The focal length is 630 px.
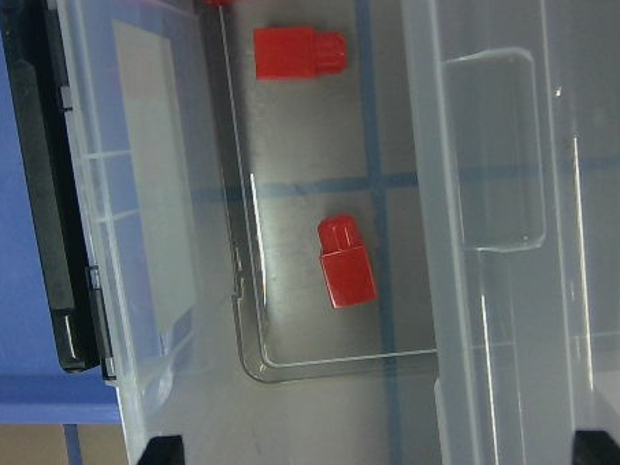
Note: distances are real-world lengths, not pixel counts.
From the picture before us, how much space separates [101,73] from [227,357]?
0.24 metres

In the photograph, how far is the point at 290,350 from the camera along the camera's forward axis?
1.521ft

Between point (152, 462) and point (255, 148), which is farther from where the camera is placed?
point (255, 148)

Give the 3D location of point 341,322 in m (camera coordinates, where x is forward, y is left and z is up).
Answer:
(0.460, -0.023, -0.065)

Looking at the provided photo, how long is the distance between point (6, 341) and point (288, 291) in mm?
209

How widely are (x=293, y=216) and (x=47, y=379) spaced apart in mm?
217

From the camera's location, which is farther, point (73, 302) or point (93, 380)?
point (93, 380)

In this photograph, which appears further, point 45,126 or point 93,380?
point 93,380

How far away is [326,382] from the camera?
46.7 centimetres

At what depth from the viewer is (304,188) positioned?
44.4cm

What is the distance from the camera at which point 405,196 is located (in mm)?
443

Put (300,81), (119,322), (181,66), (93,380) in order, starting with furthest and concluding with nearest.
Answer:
(93,380) → (300,81) → (181,66) → (119,322)

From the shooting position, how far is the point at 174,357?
1.086ft

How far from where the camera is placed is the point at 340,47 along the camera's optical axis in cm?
39.7

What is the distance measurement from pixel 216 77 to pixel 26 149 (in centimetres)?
16.6

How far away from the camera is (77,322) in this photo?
1.015ft

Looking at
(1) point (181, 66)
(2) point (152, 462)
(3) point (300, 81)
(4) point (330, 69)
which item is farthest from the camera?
(3) point (300, 81)

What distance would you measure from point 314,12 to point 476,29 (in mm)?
110

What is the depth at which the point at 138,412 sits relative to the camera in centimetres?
29.5

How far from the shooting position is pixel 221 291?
448 millimetres

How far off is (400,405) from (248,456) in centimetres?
11.9

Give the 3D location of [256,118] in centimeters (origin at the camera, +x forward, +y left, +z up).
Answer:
(43.6, 3.7, 7.9)

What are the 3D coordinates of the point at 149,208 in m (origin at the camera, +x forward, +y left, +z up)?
(0.314, 0.079, 0.012)
